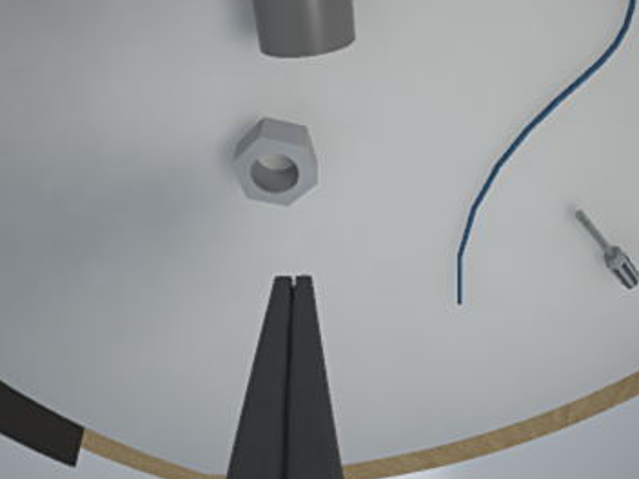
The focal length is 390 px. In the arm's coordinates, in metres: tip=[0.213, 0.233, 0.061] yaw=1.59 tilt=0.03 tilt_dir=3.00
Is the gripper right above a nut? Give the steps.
Nut: pixel (271, 178)
Going straight down, the gripper lands at: (299, 172)
Offset right in the picture ≈ -0.013 m
Offset up in the picture ≈ -0.010 m
Picture right, in the arm's axes = (cos(yaw), sin(yaw)) = (cos(1.59), sin(1.59)) = (-0.019, 1.000)
Picture up, in the arm's axes = (-sin(yaw), cos(yaw)) = (-1.000, -0.019)
Move = offset right × picture right + offset up × picture up = -0.013 × (-0.019, 1.000) + (-0.010) × (-1.000, -0.019) = (0.010, -0.013) m
Target = tip + move = (0.213, 0.233) + (0.010, -0.013) = (0.223, 0.220) m
Length of the move = √(0.010² + (-0.013)²) = 0.016 m
Lined up (within 0.02 m)? 0.016 < 0.02, so yes
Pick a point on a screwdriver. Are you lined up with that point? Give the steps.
Screwdriver: pixel (612, 254)
Going straight down, the gripper lands at: (299, 172)
Offset right in the picture ≈ 0.205 m
Offset up in the picture ≈ -0.079 m
Picture right, in the arm's axes = (cos(yaw), sin(yaw)) = (cos(1.59), sin(1.59)) = (-0.019, 1.000)
Picture up, in the arm's axes = (-sin(yaw), cos(yaw)) = (-1.000, -0.019)
Move = offset right × picture right + offset up × picture up = 0.205 × (-0.019, 1.000) + (-0.079) × (-1.000, -0.019) = (0.075, 0.207) m
Target = tip + move = (0.213, 0.233) + (0.075, 0.207) = (0.288, 0.440) m
Length of the move = √(0.075² + 0.207²) = 0.220 m
Lined up (within 0.02 m)? 0.220 ≥ 0.02, so no
